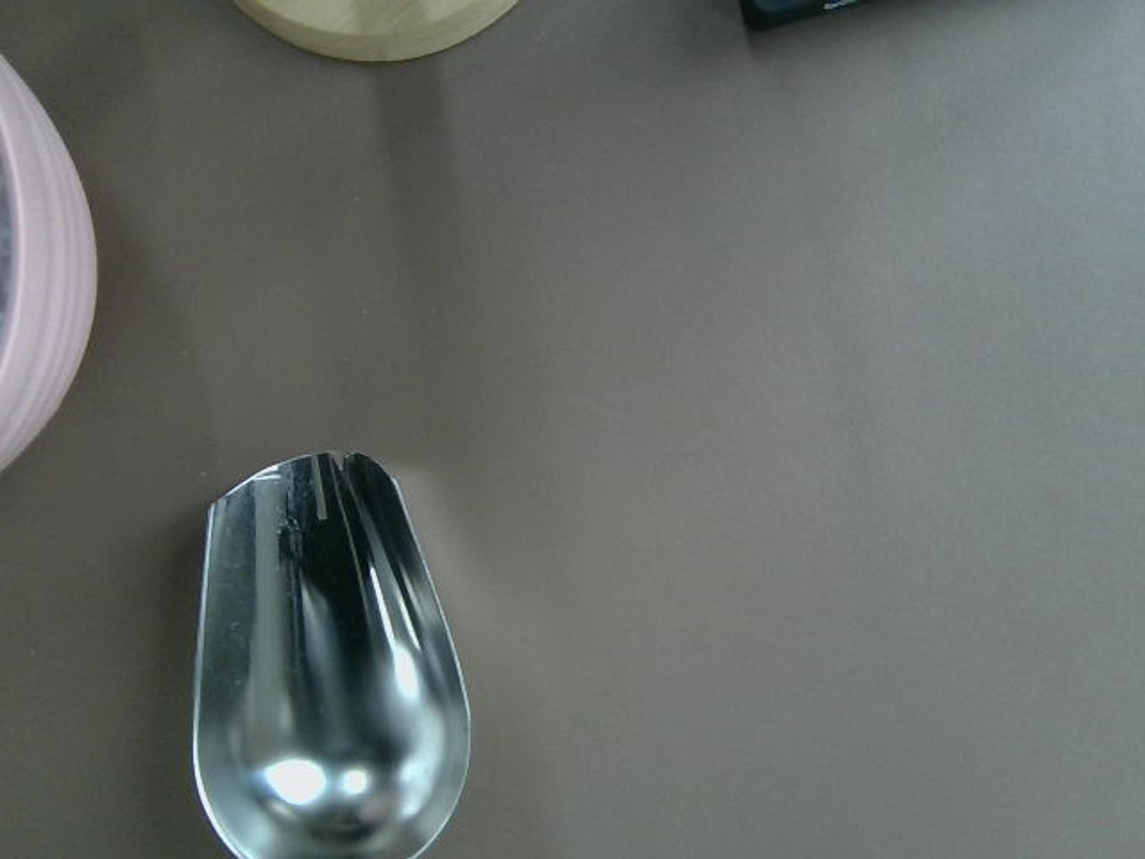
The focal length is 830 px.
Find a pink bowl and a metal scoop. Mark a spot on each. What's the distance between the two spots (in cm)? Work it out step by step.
Pink bowl: at (45, 219), depth ≈ 23.4 cm
Metal scoop: at (331, 707), depth ≈ 29.9 cm
Gap across the image ≈ 17.2 cm
Depth gap = 29.9 - 23.4 = 6.5 cm
Distance = √(gap across the image² + depth gap²) = √(17.2² + 6.5²) = 18.4 cm
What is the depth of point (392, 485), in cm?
30.9
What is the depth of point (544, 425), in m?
0.317
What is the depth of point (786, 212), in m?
0.311
